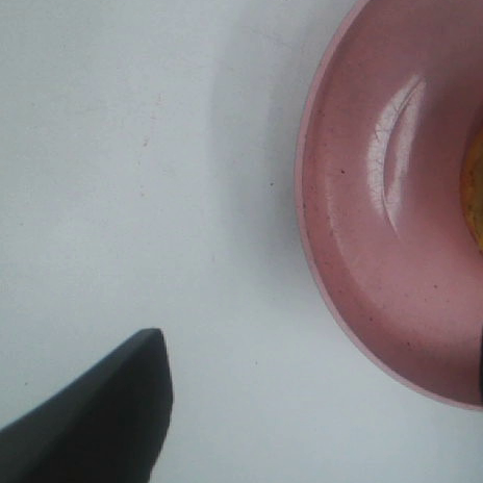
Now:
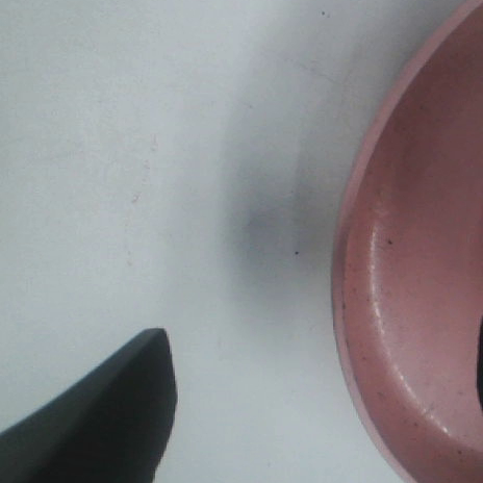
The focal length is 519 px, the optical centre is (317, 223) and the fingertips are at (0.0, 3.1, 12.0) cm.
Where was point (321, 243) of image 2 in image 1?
[289, 174]
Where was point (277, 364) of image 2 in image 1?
[261, 276]
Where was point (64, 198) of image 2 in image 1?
[91, 143]
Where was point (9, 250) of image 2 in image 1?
[50, 185]
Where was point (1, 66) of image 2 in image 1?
[44, 43]
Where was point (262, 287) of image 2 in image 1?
[246, 212]
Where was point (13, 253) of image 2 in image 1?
[53, 187]
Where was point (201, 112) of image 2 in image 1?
[194, 75]
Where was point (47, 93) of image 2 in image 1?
[77, 62]
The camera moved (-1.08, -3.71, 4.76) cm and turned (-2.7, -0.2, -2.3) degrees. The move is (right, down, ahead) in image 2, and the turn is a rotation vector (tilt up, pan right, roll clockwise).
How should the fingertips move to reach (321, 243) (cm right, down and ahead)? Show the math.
Match in image 1: (289, 174)
Lens distortion: small
Without the rotation = (289, 174) rotated by (2.7, 0.2, 2.3) degrees = (293, 148)
Shift in y = 148 - 243 = -95 px
Pixels from centre = 148 - 223 = -75 px
Depth = (focal length * move down - pixels from centre * move ahead) / shift = (519 * (-3.71) - (-75) * 4.76) / (-95) = (-1925.49 - (-357)) / (-95) = -1568.49 / (-95) = 16.5 cm
Right of the camera = (x - centre x) * depth / focal length = (321 - 317) * 16.5 / 519 = 0.1 cm
Down from the camera = (y - centre y) * depth / focal length = (243 - 223) * 16.5 / 519 = 0.6 cm
Offset = (right, down, depth) - fingertips = (0.1, 0.6, 16.5) - (0.0, 3.1, 12.0) = (0.1, -2.5, 4.5) cm
Between the fingers? no
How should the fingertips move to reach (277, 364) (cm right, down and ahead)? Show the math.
Match in image 1: (261, 276)
Lens distortion: small
Without the rotation = (261, 276) rotated by (2.7, 0.2, 2.3) degrees = (261, 249)
Shift in y = 249 - 364 = -115 px
Pixels from centre = 249 - 223 = 26 px
Depth = (focal length * move down - pixels from centre * move ahead) / shift = (519 * (-3.71) - 26 * 4.76) / (-115) = (-1925.49 - 123.76) / (-115) = -2049.25 / (-115) = 17.8 cm
Right of the camera = (x - centre x) * depth / focal length = (277 - 317) * 17.8 / 519 = -1.4 cm
Down from the camera = (y - centre y) * depth / focal length = (364 - 223) * 17.8 / 519 = 4.8 cm
Offset = (right, down, depth) - fingertips = (-1.4, 4.8, 17.8) - (0.0, 3.1, 12.0) = (-1.4, 1.7, 5.8) cm
Between the fingers? no
